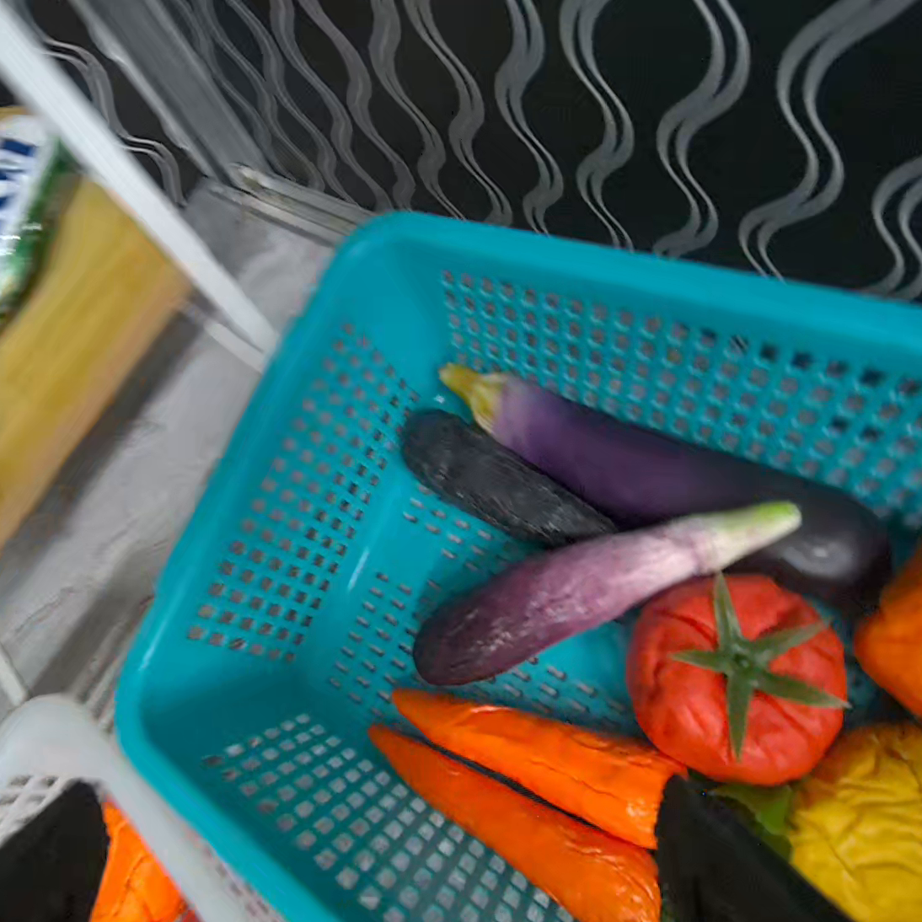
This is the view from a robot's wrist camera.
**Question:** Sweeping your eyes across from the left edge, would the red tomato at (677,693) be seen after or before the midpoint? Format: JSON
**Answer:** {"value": "after"}

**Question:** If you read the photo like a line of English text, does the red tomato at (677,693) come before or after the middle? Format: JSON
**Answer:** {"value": "after"}

